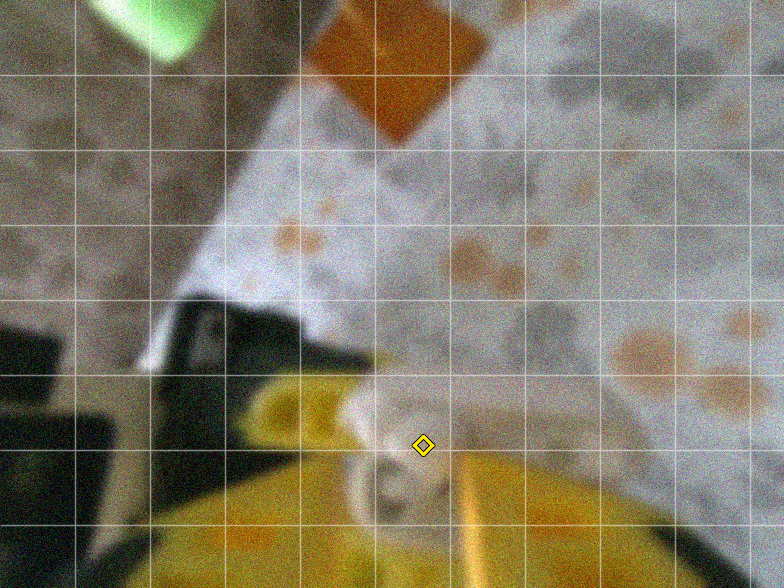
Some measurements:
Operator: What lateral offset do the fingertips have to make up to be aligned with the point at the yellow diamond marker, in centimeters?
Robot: Right 0.4 cm.
